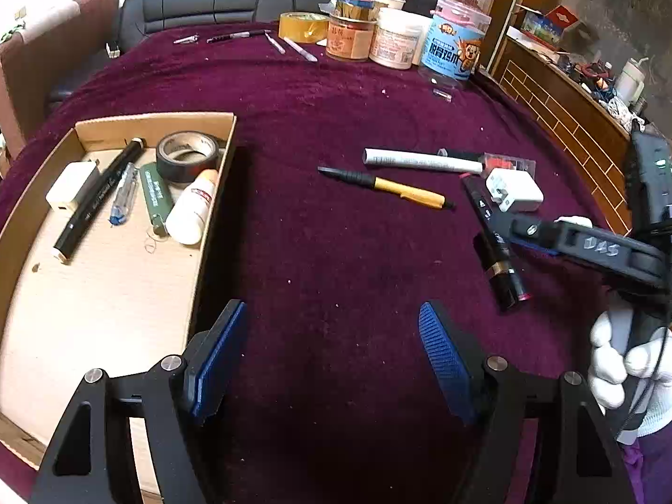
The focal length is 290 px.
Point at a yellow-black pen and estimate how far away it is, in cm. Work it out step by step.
Location: (392, 186)
Endpoints: (321, 166), (453, 206)
Apparent size = √((453 - 321)² + (206 - 166)²) = 138 px
Actual size ≈ 13.0 cm
Distance = focal length · actual size / apparent size = 290 · 13.0 / 138 = 27.3 cm
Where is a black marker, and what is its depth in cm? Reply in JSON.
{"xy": [99, 199], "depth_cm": 18.8}
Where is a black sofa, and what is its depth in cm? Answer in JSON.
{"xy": [217, 1], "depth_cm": 98.3}
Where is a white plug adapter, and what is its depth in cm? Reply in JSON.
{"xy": [514, 190], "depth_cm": 25.8}
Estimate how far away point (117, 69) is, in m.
0.35
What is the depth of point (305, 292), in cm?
18.5
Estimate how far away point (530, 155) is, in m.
0.36
